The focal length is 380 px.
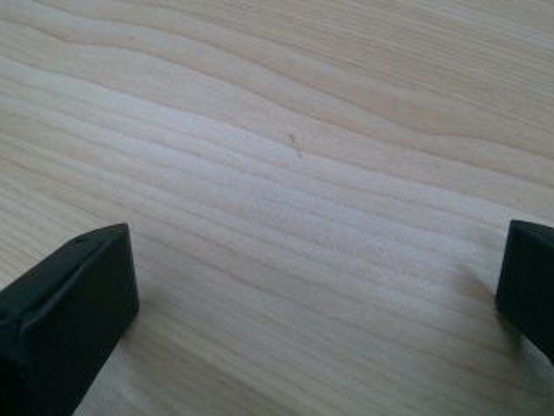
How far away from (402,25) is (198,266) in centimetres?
11.8

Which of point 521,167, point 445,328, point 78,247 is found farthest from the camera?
point 521,167

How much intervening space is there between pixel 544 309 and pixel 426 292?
0.030m

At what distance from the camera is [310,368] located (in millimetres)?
90

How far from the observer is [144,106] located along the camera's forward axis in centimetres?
12.6

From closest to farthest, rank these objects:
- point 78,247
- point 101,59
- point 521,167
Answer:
point 78,247 → point 521,167 → point 101,59

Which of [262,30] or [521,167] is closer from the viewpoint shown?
[521,167]

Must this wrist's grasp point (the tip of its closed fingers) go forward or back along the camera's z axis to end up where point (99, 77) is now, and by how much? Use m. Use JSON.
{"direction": "forward", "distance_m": 0.020}

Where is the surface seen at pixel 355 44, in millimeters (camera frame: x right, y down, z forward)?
(29, -61, 138)

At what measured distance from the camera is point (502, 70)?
0.132 meters

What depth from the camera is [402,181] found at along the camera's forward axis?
0.368 ft

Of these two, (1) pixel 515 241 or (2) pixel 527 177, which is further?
(2) pixel 527 177

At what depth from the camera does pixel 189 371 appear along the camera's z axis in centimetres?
9.0

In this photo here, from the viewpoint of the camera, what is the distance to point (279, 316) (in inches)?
3.75

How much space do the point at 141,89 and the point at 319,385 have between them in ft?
0.355

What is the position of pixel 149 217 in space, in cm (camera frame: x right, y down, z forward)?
(-3.6, 0.3, 10.8)

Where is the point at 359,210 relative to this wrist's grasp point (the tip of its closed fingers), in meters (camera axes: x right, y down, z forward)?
(0.012, -0.006, -0.004)

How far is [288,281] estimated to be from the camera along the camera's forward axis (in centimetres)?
9.9

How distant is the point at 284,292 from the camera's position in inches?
3.85

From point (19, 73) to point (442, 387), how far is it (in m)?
0.164

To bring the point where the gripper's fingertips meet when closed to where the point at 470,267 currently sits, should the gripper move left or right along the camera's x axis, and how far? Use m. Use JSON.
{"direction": "right", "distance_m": 0.041}

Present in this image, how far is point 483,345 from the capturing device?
0.299 ft

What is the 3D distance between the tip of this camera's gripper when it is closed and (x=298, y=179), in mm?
16

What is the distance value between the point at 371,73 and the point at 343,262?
0.071 metres

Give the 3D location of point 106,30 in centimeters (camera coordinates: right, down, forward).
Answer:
(-6.5, -6.7, 14.3)

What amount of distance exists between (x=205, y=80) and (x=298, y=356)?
94 mm

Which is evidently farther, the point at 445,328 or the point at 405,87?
the point at 405,87
